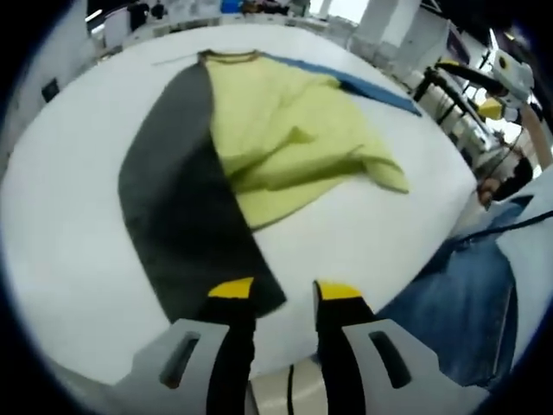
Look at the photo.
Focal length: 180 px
Q: If you stretched a string from point x=137, y=181 straight to point x=386, y=257, how long would it be? Answer in inches. A rough figure will do. Digits only.
A: 9
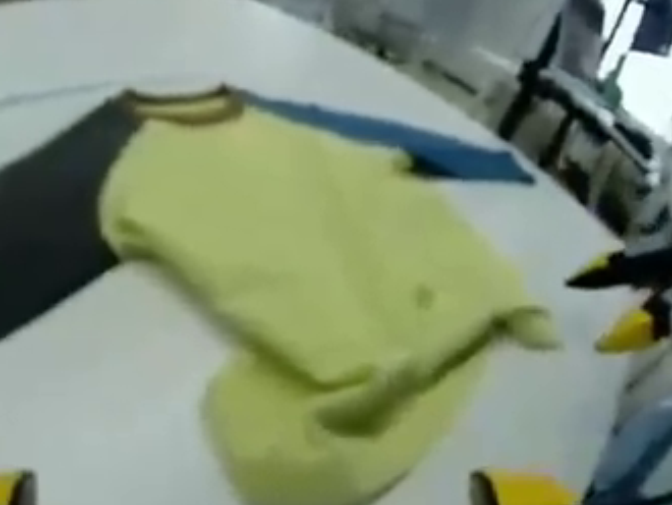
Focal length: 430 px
Q: If you stretched a string from point x=98, y=473 straight to point x=60, y=180, how long would it be? Answer in inches. A rough figure will do. Digits only.
A: 8
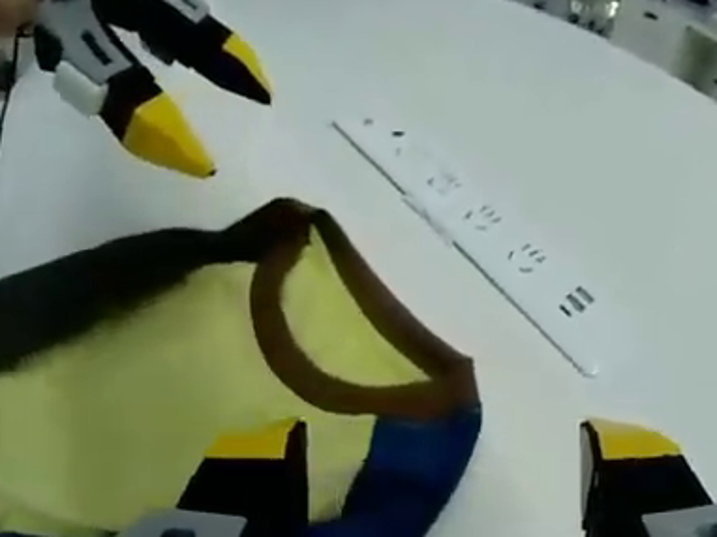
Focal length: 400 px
Q: If you stretched a string from point x=239, y=278 straight to point x=353, y=89, how long would it be? Answer in inches. A rough figure will do. Digits only.
A: 10
